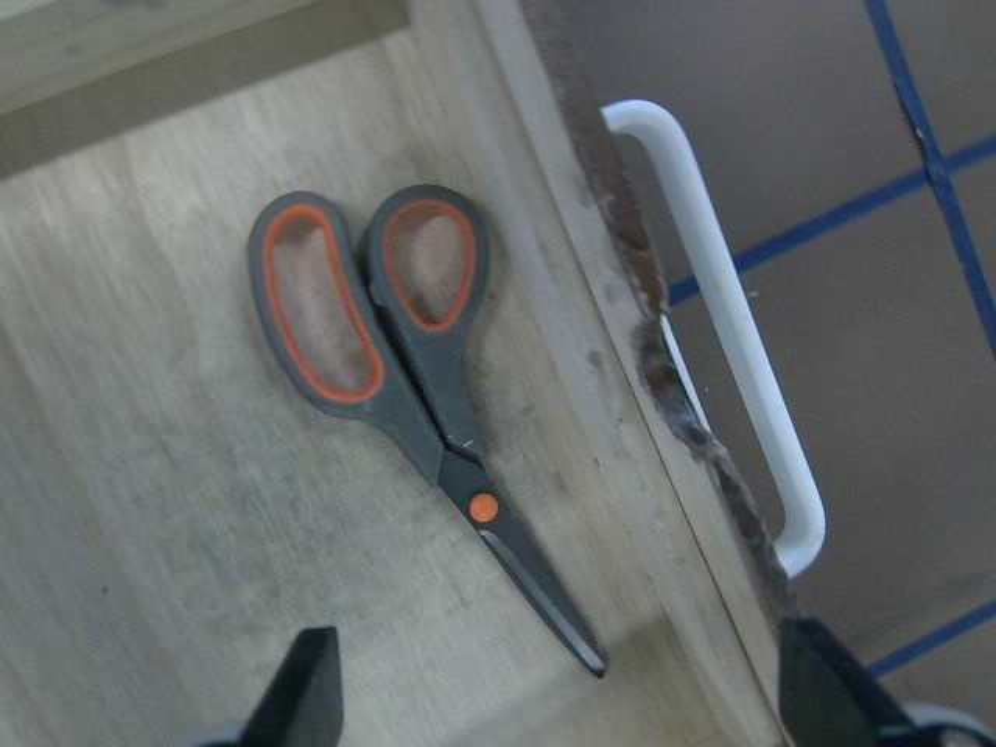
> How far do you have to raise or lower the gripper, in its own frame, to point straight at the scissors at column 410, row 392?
4 centimeters up
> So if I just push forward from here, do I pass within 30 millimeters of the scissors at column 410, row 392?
no
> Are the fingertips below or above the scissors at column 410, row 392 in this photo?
below
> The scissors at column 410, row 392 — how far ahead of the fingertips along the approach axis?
8 centimeters
